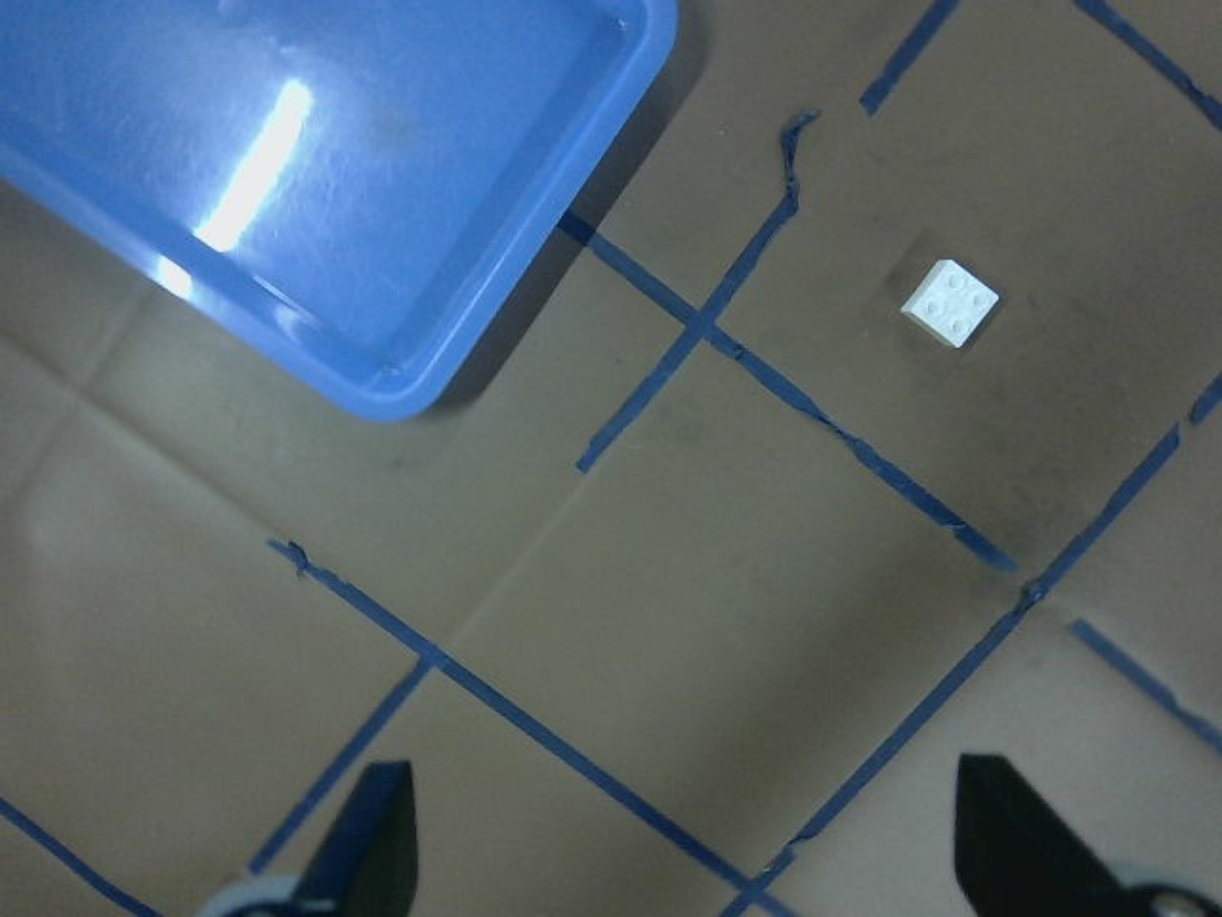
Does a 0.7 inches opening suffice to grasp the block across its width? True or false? false
